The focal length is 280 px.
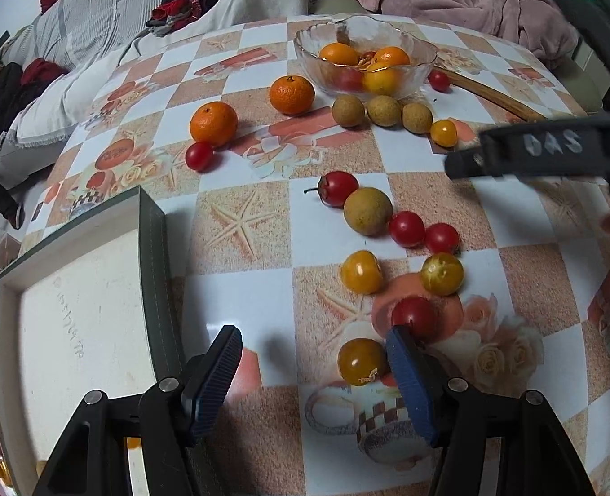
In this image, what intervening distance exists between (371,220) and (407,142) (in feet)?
0.306

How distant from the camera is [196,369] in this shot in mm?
83

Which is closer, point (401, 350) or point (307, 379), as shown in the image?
point (401, 350)

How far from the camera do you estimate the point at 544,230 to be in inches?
5.88

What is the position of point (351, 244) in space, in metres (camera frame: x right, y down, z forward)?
(0.026, -0.002, 0.157)

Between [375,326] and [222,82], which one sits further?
[222,82]

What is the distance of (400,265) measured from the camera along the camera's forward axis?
14.9cm

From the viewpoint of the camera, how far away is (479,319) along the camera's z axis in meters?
0.130

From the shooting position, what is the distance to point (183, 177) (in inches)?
7.66

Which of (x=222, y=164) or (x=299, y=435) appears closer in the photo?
(x=299, y=435)

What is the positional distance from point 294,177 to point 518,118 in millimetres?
251

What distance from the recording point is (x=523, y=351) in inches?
4.60

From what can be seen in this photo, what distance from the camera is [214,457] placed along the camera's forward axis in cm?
10.9

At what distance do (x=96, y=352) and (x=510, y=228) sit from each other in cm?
29.0

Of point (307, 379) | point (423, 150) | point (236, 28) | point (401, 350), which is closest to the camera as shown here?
point (401, 350)

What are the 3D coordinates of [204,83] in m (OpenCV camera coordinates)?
(-0.115, -0.186, 0.258)

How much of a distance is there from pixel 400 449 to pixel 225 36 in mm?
495

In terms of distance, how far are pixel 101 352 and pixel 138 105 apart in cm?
28.4

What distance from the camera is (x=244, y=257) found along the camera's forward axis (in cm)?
15.9

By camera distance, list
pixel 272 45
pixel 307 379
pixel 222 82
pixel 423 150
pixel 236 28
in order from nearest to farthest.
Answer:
1. pixel 307 379
2. pixel 423 150
3. pixel 222 82
4. pixel 272 45
5. pixel 236 28

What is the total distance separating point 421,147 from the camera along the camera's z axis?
0.188 m

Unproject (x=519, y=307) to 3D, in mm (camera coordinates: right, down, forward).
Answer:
(130, 35, 129)

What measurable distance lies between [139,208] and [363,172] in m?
0.144
